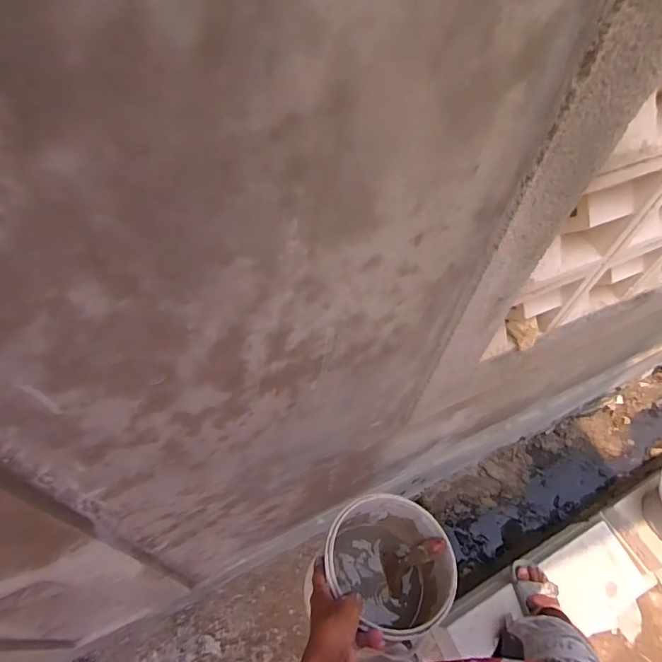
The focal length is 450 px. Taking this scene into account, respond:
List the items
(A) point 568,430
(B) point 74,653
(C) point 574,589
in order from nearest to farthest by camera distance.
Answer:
(B) point 74,653, (C) point 574,589, (A) point 568,430

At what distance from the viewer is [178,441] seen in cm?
49.6

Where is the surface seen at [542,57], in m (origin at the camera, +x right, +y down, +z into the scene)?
(0.146, -0.188, 0.310)

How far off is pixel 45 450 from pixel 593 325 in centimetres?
92.6

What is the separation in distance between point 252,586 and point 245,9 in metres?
1.266

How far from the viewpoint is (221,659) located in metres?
1.085

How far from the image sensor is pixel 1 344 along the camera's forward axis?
0.947 ft

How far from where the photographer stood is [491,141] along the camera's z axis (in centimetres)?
35.2

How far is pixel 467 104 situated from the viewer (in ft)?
1.021

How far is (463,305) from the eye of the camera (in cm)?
55.2

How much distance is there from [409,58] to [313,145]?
0.239 ft

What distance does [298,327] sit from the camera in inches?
17.04

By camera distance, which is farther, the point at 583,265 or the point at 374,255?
the point at 583,265

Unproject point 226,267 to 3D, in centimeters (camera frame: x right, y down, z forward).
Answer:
(-7.6, -4.6, 33.0)

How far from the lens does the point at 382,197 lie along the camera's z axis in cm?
34.3

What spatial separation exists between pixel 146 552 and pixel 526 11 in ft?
2.745

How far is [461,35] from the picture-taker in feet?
0.875

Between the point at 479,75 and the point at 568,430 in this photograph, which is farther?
the point at 568,430

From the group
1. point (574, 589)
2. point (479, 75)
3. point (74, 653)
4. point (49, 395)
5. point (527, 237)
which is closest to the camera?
point (479, 75)

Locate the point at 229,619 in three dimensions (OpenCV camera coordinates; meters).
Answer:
(-0.253, 0.719, 1.124)

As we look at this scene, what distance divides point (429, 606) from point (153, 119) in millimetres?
686

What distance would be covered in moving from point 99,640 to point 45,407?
96.5 centimetres

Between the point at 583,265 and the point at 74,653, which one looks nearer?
the point at 583,265
